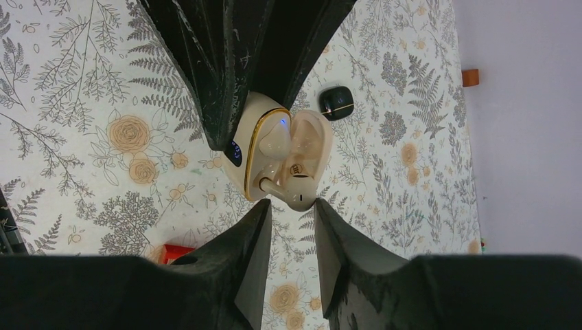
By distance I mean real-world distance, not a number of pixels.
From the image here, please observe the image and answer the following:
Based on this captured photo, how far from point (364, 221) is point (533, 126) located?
0.350 m

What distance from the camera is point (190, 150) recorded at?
0.343 metres

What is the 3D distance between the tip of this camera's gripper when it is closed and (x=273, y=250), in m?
0.271

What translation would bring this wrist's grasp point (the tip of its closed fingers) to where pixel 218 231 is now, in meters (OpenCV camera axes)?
(-0.092, 0.059, 0.215)

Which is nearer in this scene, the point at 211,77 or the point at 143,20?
the point at 211,77

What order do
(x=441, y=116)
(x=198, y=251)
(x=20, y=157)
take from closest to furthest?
(x=198, y=251) → (x=20, y=157) → (x=441, y=116)

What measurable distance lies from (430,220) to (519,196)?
0.189 meters

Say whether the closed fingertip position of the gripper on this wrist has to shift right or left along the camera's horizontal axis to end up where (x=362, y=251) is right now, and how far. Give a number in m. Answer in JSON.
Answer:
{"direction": "right", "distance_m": 0.019}

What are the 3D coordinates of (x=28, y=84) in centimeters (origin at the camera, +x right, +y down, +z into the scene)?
(-24.5, -7.7, 27.1)

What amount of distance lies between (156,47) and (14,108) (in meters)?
0.140

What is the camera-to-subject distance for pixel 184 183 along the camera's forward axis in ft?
1.125

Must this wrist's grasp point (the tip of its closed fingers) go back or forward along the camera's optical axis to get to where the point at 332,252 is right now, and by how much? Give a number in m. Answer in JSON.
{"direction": "back", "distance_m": 0.062}

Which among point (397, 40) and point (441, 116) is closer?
point (397, 40)

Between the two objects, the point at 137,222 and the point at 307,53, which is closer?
the point at 307,53

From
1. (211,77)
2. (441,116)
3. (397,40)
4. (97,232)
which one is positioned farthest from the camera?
(441,116)

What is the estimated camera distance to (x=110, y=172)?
0.306 meters

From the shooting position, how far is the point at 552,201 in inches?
20.77

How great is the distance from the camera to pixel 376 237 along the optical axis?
493 millimetres

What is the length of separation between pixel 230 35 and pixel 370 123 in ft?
1.310

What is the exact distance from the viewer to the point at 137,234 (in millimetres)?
322

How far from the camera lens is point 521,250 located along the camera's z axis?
60.1 centimetres

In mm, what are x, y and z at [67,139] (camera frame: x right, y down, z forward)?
(-222, -28, 288)

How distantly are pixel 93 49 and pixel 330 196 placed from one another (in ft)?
1.102

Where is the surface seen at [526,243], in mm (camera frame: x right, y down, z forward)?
(466, 149, 588)

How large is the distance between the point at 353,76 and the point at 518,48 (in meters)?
0.306

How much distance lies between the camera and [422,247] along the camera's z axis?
54.9 cm

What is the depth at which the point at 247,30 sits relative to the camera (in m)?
0.101
